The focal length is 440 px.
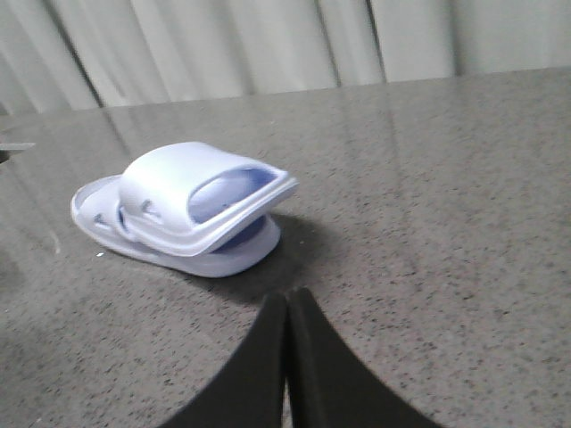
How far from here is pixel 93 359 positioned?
0.995 ft

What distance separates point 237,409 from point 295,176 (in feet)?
1.29

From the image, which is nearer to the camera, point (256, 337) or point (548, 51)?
point (256, 337)

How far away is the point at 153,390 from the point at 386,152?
0.30 meters

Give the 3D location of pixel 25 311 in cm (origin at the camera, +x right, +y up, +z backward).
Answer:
(-22.5, -9.1, -37.7)

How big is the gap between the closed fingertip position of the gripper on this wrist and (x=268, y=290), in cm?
20.0

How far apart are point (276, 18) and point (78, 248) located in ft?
1.43

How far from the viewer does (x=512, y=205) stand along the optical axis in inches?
12.72

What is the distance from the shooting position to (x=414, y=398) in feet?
0.72

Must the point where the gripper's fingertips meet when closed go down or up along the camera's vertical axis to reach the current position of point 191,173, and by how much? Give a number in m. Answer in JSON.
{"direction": "up", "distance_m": 0.053}

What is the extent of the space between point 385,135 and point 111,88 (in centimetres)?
70.0

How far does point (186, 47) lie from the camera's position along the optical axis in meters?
0.77

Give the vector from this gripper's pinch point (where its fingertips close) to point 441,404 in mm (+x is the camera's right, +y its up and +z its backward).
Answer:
(73, -64, -95)

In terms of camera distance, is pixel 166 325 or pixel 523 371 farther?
pixel 166 325

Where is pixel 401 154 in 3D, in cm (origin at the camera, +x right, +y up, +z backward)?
(11.2, 5.0, -43.5)

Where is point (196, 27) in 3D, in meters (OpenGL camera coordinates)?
(-0.155, 0.298, -0.738)

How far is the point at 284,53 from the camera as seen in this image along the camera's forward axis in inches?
27.24

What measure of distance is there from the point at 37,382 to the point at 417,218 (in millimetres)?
295

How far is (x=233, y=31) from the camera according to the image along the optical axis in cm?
72.7

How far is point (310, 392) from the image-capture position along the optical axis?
7.0cm

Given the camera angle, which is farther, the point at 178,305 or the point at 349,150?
the point at 349,150

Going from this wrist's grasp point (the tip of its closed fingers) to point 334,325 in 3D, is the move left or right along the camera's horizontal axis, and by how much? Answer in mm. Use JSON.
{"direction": "right", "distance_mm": 27}

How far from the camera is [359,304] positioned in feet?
0.92

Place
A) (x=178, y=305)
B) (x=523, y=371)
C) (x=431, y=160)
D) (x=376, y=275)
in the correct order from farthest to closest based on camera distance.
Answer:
(x=431, y=160)
(x=178, y=305)
(x=376, y=275)
(x=523, y=371)

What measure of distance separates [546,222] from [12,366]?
390 millimetres

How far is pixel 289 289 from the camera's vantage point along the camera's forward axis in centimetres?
31.0

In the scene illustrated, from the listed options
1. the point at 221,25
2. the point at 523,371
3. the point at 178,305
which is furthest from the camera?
the point at 221,25
